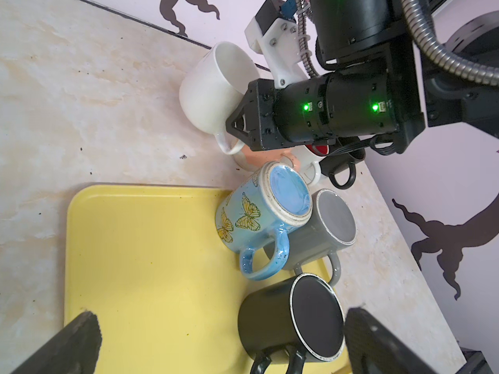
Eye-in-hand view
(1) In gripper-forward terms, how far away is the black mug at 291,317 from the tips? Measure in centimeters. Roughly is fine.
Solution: 11
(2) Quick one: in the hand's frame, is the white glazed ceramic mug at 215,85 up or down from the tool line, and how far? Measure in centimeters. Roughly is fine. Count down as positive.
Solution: -4
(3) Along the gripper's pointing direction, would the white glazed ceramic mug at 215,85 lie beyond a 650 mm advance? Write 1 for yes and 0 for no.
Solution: 0
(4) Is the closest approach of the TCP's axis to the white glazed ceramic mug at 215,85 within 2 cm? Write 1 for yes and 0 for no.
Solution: 0
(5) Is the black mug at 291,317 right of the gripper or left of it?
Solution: right
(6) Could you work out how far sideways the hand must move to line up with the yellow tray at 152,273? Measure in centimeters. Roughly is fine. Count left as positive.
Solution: 8
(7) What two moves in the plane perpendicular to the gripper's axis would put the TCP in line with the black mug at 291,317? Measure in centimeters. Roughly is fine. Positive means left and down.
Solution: [-7, 15]
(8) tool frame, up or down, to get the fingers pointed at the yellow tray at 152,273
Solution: down
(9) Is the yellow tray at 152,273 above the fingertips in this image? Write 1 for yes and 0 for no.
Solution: 1
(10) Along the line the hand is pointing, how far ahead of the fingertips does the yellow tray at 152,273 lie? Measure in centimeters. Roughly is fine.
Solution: 17
